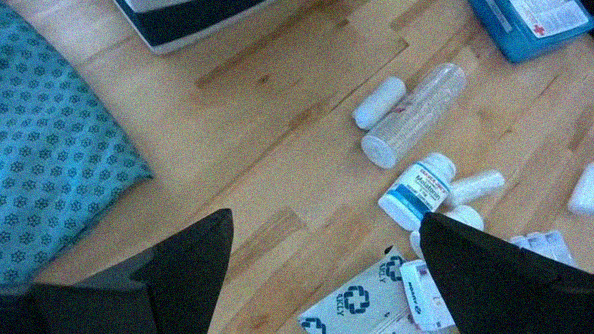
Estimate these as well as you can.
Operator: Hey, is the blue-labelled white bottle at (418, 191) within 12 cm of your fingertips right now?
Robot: Nope
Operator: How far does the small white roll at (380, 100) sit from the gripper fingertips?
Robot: Measured from the fingertips, the small white roll at (380, 100) is 28.4 cm away.
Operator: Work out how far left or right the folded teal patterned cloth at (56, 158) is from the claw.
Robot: The lateral move that lines the hand up with the folded teal patterned cloth at (56, 158) is 23.7 cm left.
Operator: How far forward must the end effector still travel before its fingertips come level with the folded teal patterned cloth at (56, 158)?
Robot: Measured along the approach axis, the fingertips are short of the folded teal patterned cloth at (56, 158) by 16.5 cm.
